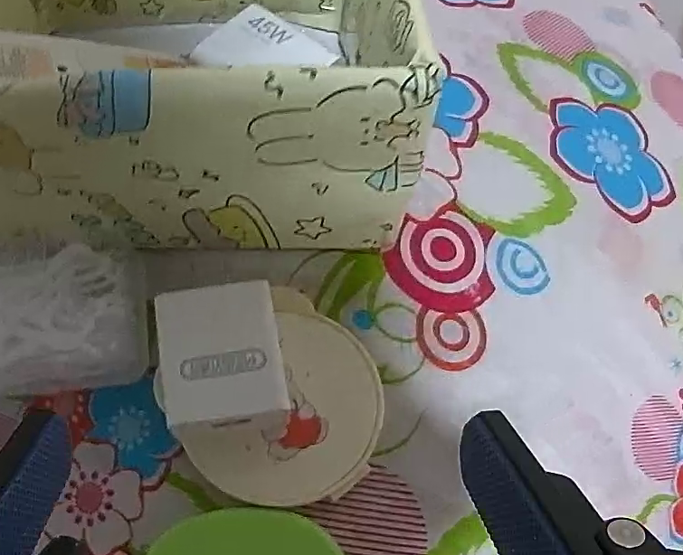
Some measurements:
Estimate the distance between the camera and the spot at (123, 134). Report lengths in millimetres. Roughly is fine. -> In camera coordinates, the spot at (123, 134) has a depth of 151 mm.
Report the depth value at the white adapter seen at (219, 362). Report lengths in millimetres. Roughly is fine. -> The depth of the white adapter seen at (219, 362) is 169 mm.
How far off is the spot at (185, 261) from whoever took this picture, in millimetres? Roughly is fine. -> By my estimate, the spot at (185, 261) is 221 mm from the camera.
